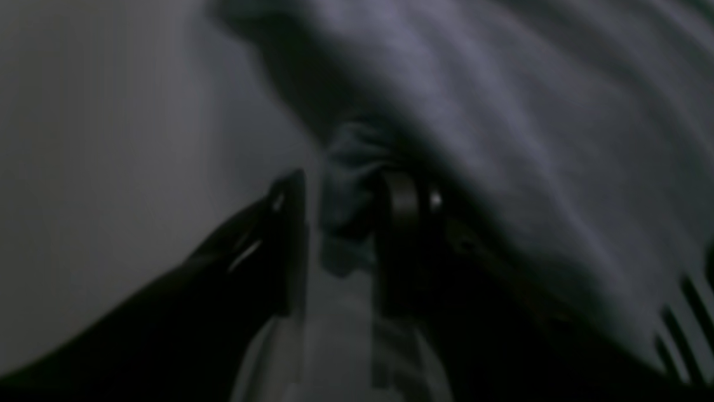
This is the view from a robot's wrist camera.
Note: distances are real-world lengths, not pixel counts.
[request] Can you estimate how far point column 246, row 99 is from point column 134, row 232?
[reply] approximately 6.3 centimetres
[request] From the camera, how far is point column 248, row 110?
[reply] approximately 12.9 centimetres
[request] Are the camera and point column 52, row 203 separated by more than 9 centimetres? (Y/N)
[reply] Y
